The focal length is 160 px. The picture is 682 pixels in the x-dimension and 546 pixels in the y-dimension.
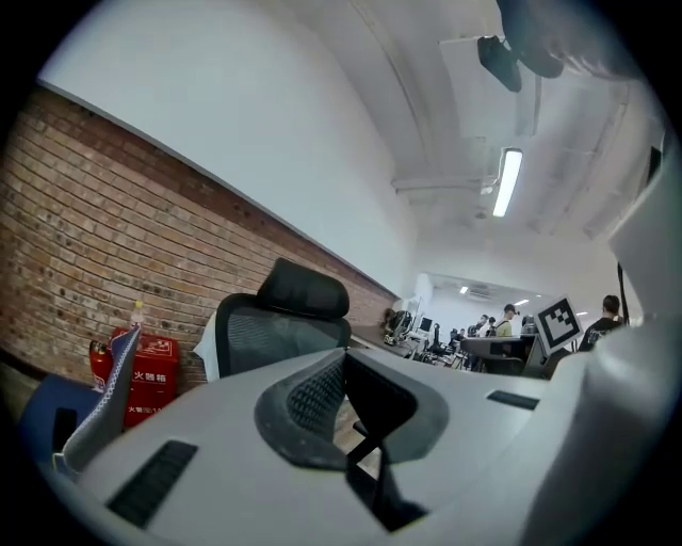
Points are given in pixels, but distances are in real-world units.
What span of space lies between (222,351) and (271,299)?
19.4 cm

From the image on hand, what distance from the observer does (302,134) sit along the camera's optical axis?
2.823 ft

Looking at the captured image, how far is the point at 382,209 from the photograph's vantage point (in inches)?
72.22

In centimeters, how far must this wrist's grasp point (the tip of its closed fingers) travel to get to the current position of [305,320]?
46.3

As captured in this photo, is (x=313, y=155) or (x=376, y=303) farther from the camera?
(x=376, y=303)

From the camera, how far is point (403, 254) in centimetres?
269.1

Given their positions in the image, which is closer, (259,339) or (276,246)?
(259,339)

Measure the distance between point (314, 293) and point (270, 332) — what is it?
0.189 meters

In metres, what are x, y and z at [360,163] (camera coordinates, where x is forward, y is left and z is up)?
(1.380, -0.206, 1.045)

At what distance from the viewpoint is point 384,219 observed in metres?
1.920

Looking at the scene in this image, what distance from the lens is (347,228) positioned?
140.1cm

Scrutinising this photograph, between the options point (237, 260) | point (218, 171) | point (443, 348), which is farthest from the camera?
point (443, 348)

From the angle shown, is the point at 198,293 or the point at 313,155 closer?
the point at 198,293

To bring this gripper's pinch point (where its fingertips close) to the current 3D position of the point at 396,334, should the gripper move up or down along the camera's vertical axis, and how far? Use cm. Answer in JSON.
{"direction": "down", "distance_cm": 66.2}

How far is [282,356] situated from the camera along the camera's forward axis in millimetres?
467

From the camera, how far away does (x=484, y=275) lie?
2349 mm

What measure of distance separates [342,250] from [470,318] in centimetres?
538.9

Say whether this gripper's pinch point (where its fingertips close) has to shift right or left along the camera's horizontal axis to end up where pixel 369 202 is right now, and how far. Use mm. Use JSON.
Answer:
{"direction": "right", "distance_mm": 304}

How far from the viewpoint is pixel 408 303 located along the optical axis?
10.856 feet

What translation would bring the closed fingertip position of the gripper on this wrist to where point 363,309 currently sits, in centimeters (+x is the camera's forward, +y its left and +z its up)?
(206.5, -33.0, -46.9)

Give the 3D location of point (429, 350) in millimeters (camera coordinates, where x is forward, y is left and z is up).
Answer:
(3757, -2432, -2107)

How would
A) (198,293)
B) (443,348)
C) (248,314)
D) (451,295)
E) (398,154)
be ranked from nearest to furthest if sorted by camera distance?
(248,314), (198,293), (398,154), (443,348), (451,295)

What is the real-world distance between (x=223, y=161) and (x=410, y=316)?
224.5 cm

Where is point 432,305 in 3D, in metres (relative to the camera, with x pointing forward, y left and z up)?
(5.170, -3.263, -1.183)

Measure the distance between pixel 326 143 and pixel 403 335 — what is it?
81.33 inches

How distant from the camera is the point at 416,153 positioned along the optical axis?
166.7 centimetres

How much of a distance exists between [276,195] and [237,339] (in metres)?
0.788
